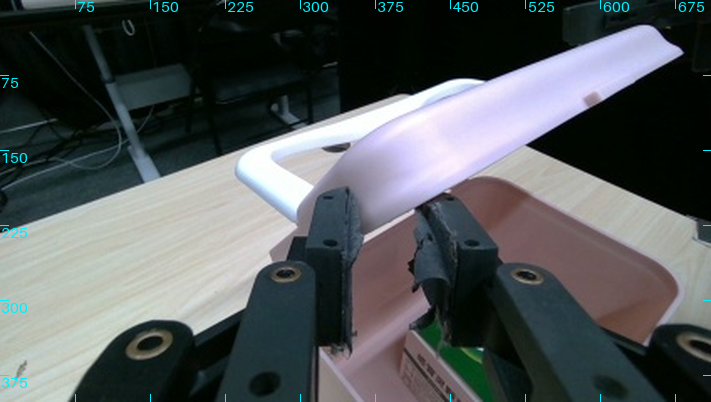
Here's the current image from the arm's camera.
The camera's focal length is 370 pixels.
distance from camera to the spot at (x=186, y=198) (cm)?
It's about 49 cm away.
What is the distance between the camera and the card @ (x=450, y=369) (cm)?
24 cm, roughly.
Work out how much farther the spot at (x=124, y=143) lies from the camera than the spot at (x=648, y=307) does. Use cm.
155 cm more distance.
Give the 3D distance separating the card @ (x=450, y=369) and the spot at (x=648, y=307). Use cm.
The distance is about 15 cm.
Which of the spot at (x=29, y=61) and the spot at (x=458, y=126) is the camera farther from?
Farther: the spot at (x=29, y=61)
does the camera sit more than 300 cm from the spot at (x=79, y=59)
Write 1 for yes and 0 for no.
0
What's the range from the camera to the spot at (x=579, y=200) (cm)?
The spot at (x=579, y=200) sits about 49 cm away.
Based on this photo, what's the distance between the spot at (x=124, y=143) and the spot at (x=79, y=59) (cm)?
It comes to 43 cm.
